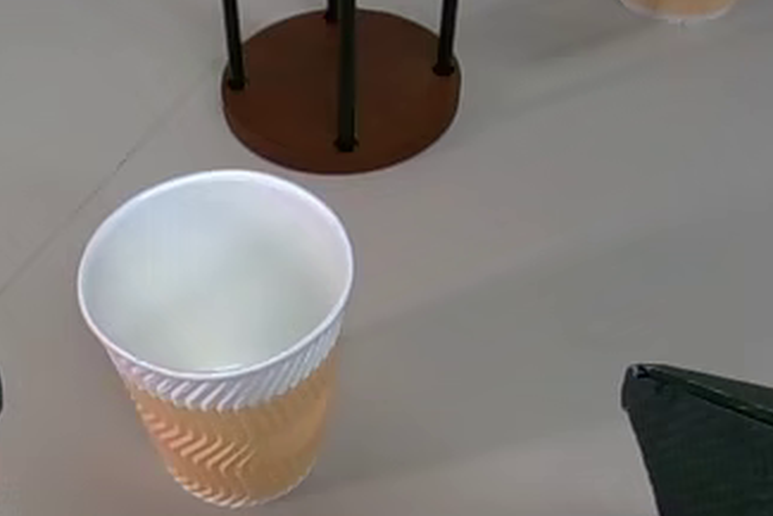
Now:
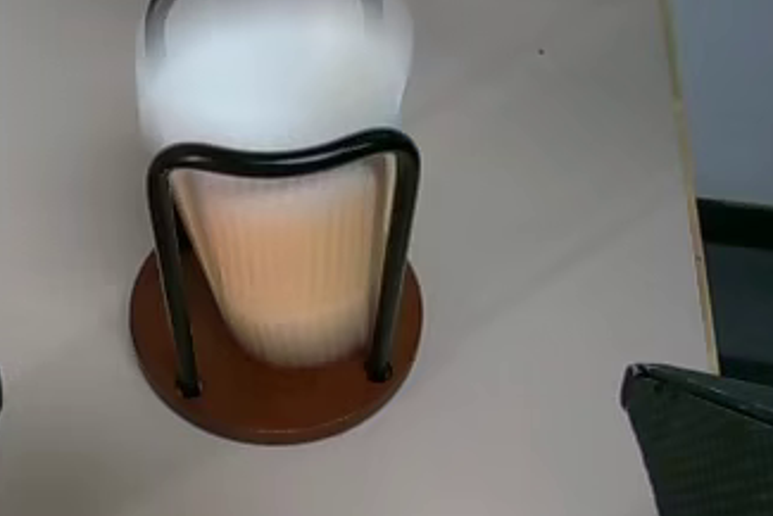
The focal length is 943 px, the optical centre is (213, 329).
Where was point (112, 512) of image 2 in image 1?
[522, 444]
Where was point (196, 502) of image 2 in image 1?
[610, 459]
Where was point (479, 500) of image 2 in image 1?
out of view
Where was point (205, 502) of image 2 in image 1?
[620, 461]
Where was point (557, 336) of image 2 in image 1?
out of view
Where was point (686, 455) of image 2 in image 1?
on the gripper
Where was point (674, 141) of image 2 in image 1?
out of view
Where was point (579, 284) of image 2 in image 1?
out of view
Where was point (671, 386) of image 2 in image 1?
on the gripper
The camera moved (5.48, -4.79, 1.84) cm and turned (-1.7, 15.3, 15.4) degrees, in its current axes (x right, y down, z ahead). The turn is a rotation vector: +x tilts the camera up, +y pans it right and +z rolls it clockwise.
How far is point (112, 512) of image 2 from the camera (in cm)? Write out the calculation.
Same point in image 1: (522, 444)
Lens distortion: small
Without the rotation = (522, 444) rotated by (1.7, -15.3, -15.4) degrees = (277, 362)
Disparity in x = 277 - 112 = 165 px
Pixels from centre = 277 - 213 = 64 px
Depth = (focal length * move right - pixels from centre * move ahead) / disparity = (943 * 5.48 - 64 * 1.84) / 165 = (5167.64 - 117.76) / 165 = 5049.88 / 165 = 30.6 cm
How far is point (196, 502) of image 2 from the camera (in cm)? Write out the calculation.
Same point in image 1: (610, 459)
Lens distortion: small
Without the rotation = (610, 459) rotated by (1.7, -15.3, -15.4) degrees = (354, 353)
Disparity in x = 354 - 196 = 158 px
Pixels from centre = 354 - 213 = 141 px
Depth = (focal length * move right - pixels from centre * move ahead) / disparity = (943 * 5.48 - 141 * 1.84) / 158 = (5167.64 - 259.44) / 158 = 4908.2 / 158 = 31.1 cm
